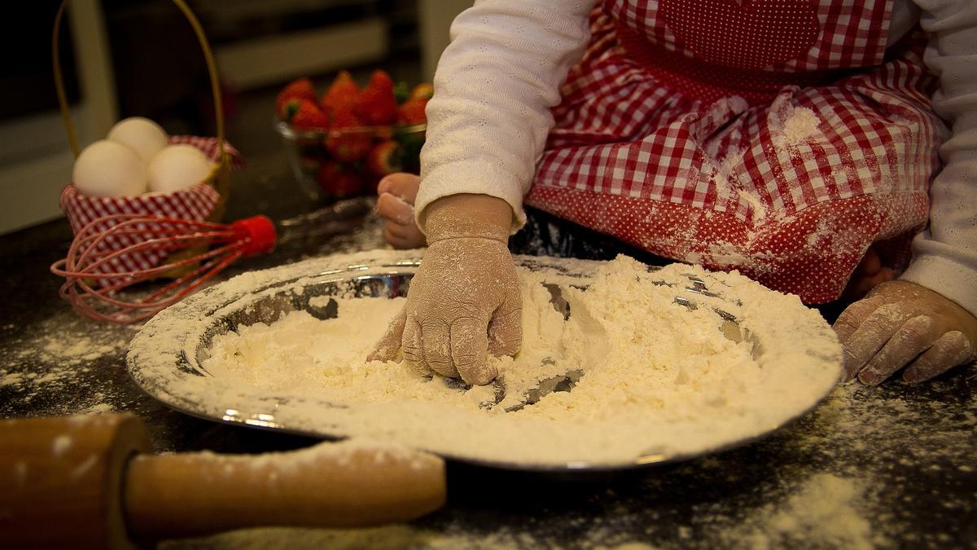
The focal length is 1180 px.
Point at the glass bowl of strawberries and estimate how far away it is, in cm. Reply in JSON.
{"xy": [352, 132], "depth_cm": 95.9}
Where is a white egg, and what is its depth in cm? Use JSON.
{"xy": [109, 170], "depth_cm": 80.4}
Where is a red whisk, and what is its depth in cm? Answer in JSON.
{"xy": [165, 239], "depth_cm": 77.7}
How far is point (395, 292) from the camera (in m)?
0.730
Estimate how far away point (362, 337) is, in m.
0.699
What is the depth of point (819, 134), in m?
0.700
